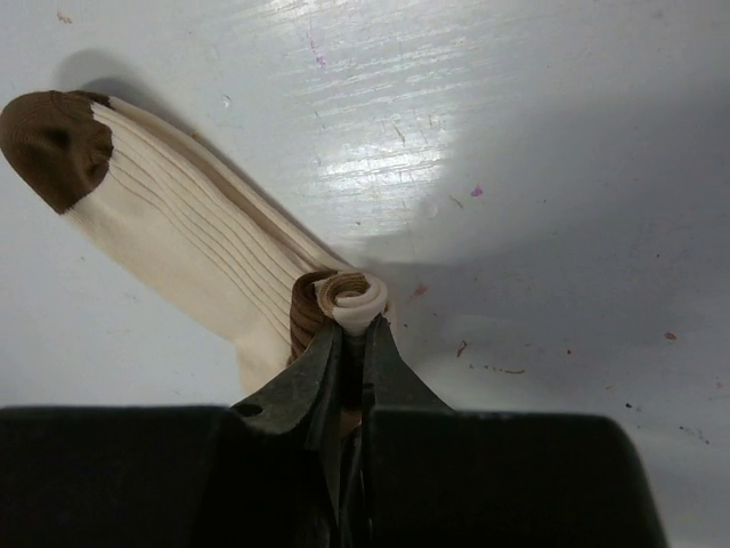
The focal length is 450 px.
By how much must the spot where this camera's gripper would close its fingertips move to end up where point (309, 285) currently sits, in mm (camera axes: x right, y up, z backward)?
(-17, 14, -6)

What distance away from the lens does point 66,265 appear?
242 millimetres

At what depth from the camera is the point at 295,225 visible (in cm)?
15.6

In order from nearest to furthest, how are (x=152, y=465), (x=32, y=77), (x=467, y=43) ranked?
(x=152, y=465)
(x=467, y=43)
(x=32, y=77)

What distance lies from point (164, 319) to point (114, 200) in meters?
0.08

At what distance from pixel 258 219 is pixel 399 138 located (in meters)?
0.06

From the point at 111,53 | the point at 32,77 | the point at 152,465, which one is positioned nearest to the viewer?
the point at 152,465

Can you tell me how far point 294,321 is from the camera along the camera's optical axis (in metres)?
0.16

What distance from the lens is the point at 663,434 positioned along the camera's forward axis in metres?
0.14

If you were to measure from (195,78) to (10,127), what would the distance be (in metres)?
0.08

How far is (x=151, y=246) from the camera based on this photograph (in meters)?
0.18

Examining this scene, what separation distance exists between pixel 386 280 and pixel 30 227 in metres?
0.20

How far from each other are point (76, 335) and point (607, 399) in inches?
12.11

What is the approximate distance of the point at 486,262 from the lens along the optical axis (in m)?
0.13

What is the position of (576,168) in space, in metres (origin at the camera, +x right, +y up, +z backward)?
(0.049, 0.025, -0.108)

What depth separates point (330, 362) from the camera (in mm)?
101

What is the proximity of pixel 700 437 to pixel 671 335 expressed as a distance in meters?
0.04

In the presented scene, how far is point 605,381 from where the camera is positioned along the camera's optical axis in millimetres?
141

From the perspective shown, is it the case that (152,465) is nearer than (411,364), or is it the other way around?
(152,465)

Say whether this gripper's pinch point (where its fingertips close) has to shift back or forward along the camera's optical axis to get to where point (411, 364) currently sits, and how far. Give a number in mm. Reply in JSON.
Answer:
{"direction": "forward", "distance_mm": 24}

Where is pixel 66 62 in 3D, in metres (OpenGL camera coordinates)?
(-0.108, 0.074, -0.156)

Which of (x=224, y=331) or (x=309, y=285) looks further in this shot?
(x=224, y=331)

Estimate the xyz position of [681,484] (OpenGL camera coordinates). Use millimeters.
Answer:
(106, -73, -152)

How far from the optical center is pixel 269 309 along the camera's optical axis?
0.589ft

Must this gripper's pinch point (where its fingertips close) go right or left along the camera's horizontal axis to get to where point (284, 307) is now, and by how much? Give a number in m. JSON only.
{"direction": "left", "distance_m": 0.029}

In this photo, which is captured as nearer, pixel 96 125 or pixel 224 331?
pixel 96 125

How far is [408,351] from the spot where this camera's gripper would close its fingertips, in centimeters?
3.0
